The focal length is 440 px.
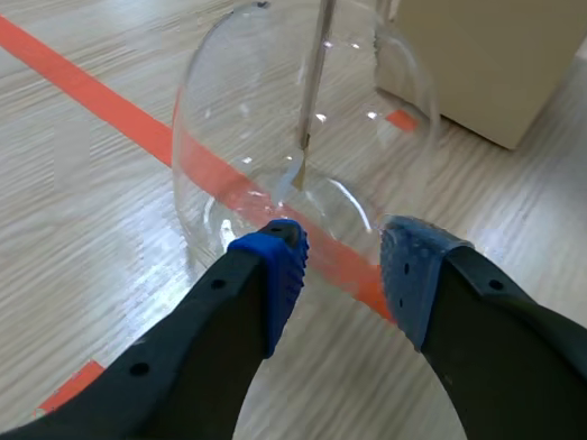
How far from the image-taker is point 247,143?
13.3 centimetres

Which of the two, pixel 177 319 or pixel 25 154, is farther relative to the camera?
pixel 25 154

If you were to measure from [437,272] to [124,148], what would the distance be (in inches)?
6.82

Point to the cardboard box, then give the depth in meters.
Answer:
(496, 33), 0.223 meters

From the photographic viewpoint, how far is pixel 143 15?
0.32 m

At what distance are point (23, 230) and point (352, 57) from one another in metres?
0.15

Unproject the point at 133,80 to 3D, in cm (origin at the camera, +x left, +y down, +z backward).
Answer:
(9.5, -8.3, -26.5)

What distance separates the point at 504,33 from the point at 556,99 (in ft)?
0.35

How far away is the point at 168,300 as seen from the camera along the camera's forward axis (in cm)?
17.2

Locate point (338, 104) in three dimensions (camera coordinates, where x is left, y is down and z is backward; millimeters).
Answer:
(-13, -33, -126)

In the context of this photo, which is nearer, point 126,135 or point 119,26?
point 126,135

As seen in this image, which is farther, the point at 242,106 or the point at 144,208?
the point at 144,208

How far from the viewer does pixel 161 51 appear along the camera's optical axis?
0.29 metres

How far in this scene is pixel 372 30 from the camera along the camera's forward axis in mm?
117

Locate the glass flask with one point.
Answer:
(305, 156)

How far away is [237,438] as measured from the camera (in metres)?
0.14

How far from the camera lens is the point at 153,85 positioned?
263mm

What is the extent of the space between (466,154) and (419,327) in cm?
15.6

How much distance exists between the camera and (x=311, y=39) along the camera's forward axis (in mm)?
114
